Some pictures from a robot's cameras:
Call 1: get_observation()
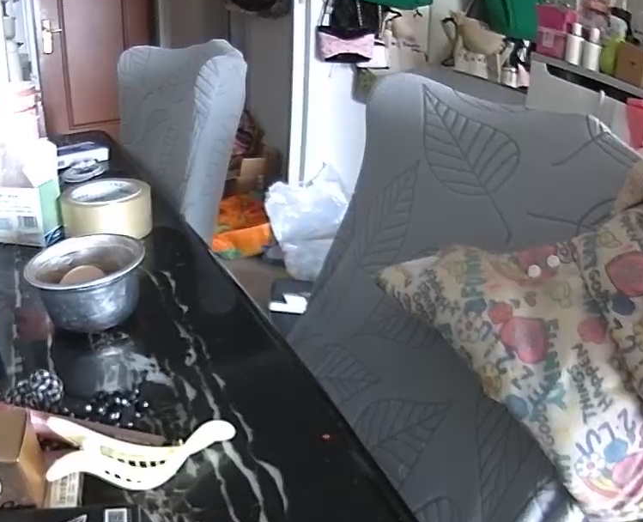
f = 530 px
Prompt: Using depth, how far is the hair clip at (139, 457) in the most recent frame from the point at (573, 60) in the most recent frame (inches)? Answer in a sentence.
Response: The actual distance between the hair clip at (139, 457) in the most recent frame and the point at (573, 60) in the most recent frame is close to 65.8 in.

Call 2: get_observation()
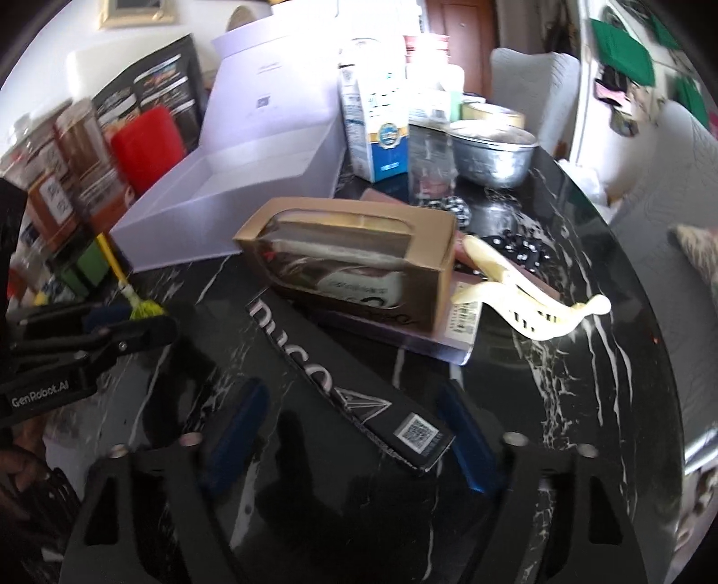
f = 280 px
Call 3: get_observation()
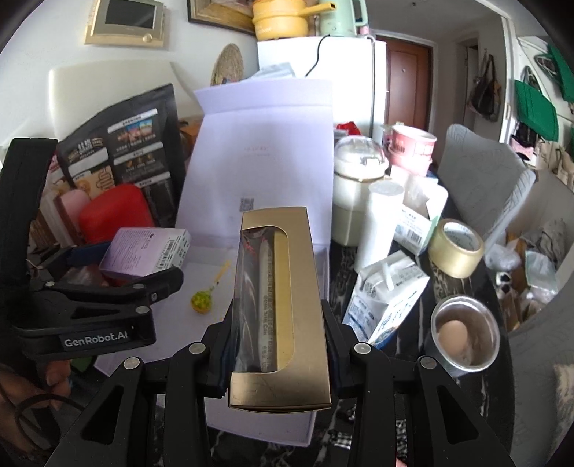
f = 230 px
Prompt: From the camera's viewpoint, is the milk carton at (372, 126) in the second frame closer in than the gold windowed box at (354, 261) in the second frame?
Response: no

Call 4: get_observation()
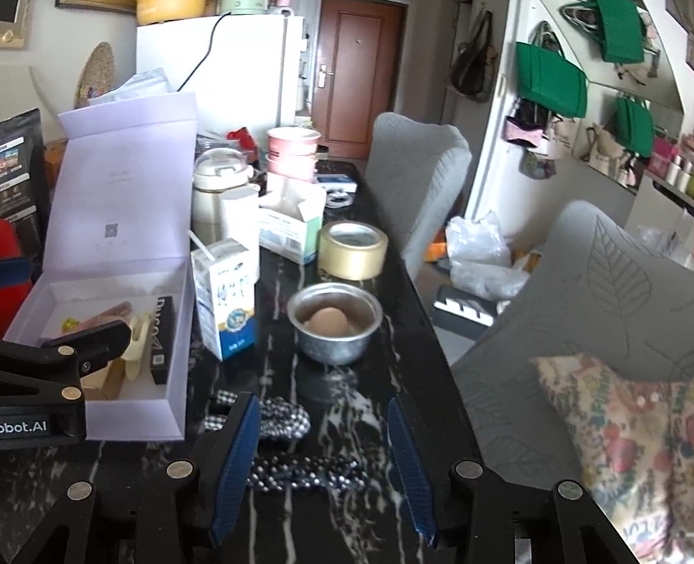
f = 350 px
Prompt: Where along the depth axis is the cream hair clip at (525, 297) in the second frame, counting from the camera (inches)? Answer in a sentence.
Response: From where the picture was taken, the cream hair clip at (525, 297) in the second frame is about 4.6 in away.

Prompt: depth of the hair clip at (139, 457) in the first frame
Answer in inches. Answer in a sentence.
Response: The depth of the hair clip at (139, 457) in the first frame is 10.2 in.

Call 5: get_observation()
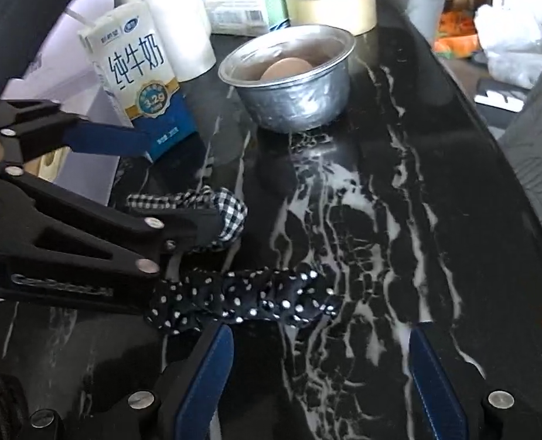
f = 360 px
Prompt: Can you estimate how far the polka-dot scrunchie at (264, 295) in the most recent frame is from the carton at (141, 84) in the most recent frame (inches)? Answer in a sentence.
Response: From the carton at (141, 84) in the most recent frame to the polka-dot scrunchie at (264, 295) in the most recent frame it is 7.2 in.

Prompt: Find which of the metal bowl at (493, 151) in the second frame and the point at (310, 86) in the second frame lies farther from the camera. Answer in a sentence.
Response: Between the metal bowl at (493, 151) in the second frame and the point at (310, 86) in the second frame, the one lying at greater depth is the point at (310, 86) in the second frame.

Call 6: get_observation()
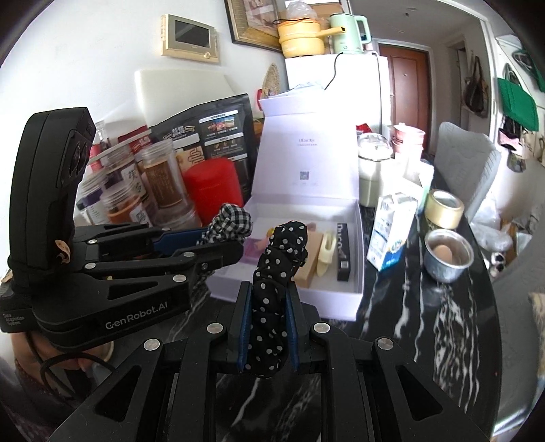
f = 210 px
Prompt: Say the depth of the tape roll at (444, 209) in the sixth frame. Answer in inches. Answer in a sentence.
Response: The camera is separated from the tape roll at (444, 209) in the sixth frame by 13.2 in.

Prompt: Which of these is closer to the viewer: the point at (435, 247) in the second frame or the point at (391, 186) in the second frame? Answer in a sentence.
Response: Between the point at (435, 247) in the second frame and the point at (391, 186) in the second frame, the one closer to the camera is the point at (435, 247) in the second frame.

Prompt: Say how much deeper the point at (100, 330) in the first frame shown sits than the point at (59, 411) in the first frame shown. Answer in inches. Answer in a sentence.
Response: The point at (100, 330) in the first frame shown is farther from the camera than the point at (59, 411) in the first frame shown by 3.9 in.

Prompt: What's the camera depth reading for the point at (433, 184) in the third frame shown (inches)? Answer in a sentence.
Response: The point at (433, 184) in the third frame shown sits 11.6 in from the camera.

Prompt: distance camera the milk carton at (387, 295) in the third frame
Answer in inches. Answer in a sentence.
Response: In camera coordinates, the milk carton at (387, 295) in the third frame has a depth of 5.5 in.

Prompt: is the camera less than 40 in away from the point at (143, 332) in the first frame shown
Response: yes

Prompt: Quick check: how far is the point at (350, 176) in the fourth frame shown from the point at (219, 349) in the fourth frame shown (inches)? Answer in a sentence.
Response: The point at (350, 176) in the fourth frame shown and the point at (219, 349) in the fourth frame shown are 26.3 in apart.

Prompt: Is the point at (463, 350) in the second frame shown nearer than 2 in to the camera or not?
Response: no

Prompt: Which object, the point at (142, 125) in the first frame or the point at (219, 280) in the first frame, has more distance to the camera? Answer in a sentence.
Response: In terms of distance to the camera, between the point at (142, 125) in the first frame and the point at (219, 280) in the first frame the larger belongs to the point at (142, 125) in the first frame.

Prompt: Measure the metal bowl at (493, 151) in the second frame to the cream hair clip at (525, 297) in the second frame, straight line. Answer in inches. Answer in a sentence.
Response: The actual distance between the metal bowl at (493, 151) in the second frame and the cream hair clip at (525, 297) in the second frame is close to 6.0 in.

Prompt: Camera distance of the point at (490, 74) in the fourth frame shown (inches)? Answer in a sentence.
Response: As far as I can tell, the point at (490, 74) in the fourth frame shown is 66.9 in from the camera.

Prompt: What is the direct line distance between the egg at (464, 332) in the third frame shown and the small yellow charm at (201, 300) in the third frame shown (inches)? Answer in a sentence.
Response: The segment joining the egg at (464, 332) in the third frame shown and the small yellow charm at (201, 300) in the third frame shown has a length of 12.6 in.

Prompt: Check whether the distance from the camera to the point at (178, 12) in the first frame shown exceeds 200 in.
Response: no

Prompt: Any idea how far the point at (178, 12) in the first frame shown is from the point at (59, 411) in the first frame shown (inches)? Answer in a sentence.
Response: Measured in 3D, the distance from the point at (178, 12) in the first frame shown to the point at (59, 411) in the first frame shown is 140.6 in.

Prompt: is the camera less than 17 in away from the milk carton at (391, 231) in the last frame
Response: yes

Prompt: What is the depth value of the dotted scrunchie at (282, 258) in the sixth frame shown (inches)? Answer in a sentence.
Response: Measured from the camera, the dotted scrunchie at (282, 258) in the sixth frame shown is 4.7 in away.

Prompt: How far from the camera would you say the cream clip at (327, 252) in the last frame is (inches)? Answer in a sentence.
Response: Looking through the camera, the cream clip at (327, 252) in the last frame is about 12.4 in away.

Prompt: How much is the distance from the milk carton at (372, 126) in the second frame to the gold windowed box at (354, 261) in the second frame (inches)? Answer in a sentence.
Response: The real-world distance between the milk carton at (372, 126) in the second frame and the gold windowed box at (354, 261) in the second frame is approximately 7.1 in.

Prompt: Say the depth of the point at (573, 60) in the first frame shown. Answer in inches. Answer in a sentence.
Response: In camera coordinates, the point at (573, 60) in the first frame shown has a depth of 56.8 in.

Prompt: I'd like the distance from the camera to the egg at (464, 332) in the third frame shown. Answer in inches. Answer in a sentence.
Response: The egg at (464, 332) in the third frame shown lies at roughly 7.1 in from the camera.

